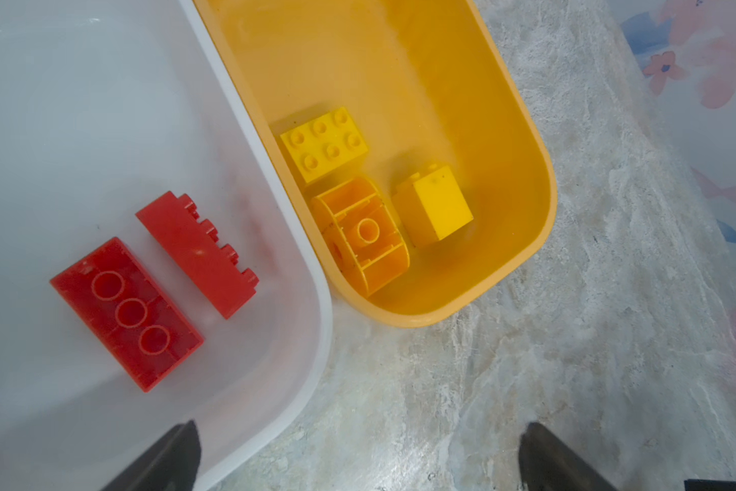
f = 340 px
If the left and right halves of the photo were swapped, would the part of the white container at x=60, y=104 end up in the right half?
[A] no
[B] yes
B
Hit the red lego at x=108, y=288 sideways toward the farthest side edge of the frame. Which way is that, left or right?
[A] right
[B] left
A
